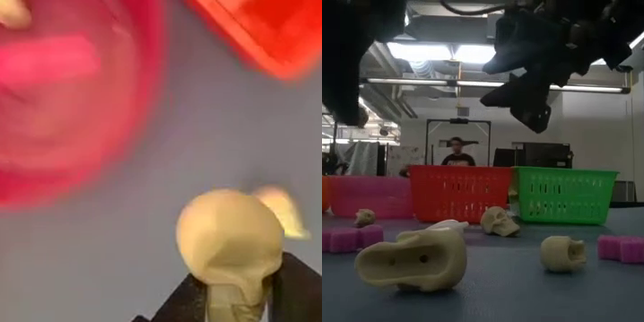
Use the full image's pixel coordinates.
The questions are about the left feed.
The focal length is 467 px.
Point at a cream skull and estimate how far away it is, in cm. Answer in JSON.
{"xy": [230, 243], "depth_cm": 8.9}
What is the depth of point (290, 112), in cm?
19.7
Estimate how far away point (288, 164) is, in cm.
19.8
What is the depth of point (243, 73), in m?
0.198
